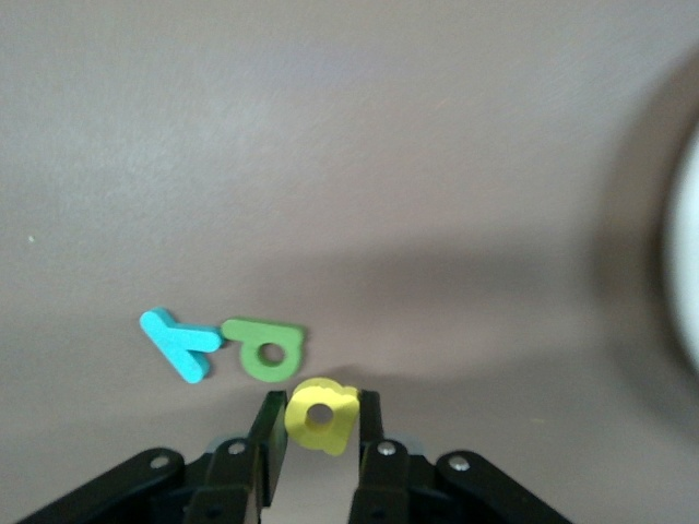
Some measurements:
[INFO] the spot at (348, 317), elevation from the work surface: 0 mm
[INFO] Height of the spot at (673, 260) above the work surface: 25 mm
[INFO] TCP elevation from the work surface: 19 mm
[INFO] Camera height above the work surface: 174 mm
